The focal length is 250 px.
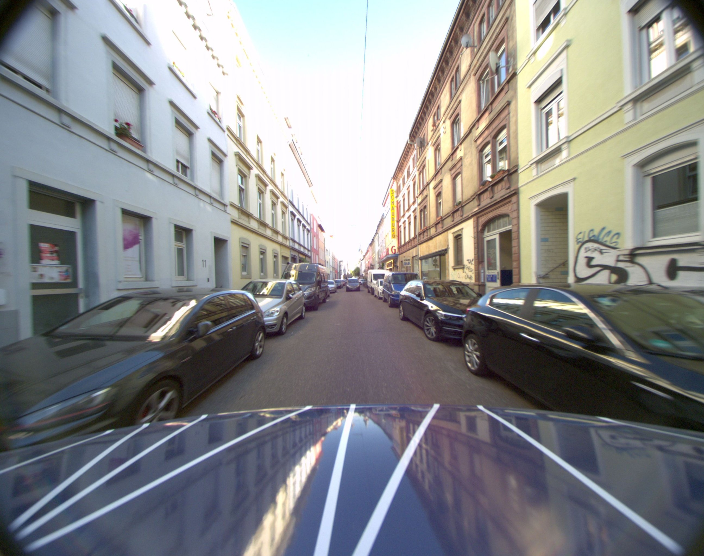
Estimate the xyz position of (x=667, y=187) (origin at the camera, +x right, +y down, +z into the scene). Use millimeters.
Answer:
(8230, -2448, 6480)

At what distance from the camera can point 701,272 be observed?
4.26 m

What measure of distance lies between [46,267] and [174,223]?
3.58 m

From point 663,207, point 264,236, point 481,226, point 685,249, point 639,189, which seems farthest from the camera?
point 264,236

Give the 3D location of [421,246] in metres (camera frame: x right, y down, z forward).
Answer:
(5.90, -2.98, 21.28)

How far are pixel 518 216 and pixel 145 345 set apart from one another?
10577mm

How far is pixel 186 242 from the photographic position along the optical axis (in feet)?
29.4

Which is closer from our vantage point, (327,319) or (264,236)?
(327,319)

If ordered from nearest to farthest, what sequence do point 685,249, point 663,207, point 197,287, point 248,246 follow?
point 685,249
point 663,207
point 197,287
point 248,246

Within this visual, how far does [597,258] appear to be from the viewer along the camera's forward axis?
6.06 meters

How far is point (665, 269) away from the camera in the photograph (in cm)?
476

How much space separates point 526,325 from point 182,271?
33.6 ft

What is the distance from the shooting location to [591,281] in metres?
6.16

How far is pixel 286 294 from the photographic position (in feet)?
26.5

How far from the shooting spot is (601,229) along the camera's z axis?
19.4ft

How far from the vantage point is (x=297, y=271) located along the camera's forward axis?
42.8 ft

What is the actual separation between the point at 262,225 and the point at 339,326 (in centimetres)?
1081

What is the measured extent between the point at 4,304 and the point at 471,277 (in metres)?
14.6

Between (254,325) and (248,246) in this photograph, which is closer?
(254,325)

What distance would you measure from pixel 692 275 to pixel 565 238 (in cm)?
398

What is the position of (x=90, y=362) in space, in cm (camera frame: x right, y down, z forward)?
(-264, 82, 248)

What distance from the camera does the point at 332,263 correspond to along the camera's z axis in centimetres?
7133

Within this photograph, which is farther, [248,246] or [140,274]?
[248,246]
